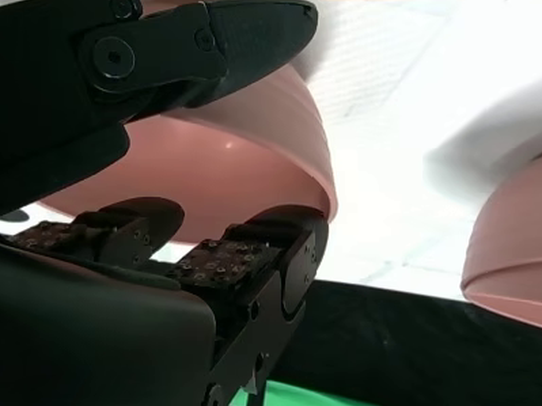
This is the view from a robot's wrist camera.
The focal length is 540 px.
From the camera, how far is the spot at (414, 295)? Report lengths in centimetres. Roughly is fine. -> It's roughly 87 centimetres from the lens.
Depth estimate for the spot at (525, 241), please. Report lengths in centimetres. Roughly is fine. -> About 22 centimetres from the camera.
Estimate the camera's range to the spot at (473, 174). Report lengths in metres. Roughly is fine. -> 0.28 metres from the camera.
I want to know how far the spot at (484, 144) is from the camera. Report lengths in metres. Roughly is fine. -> 0.25 metres.
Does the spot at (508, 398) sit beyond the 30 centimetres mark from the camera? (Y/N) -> Y
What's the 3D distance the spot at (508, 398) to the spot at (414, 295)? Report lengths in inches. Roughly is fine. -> approx 8 inches
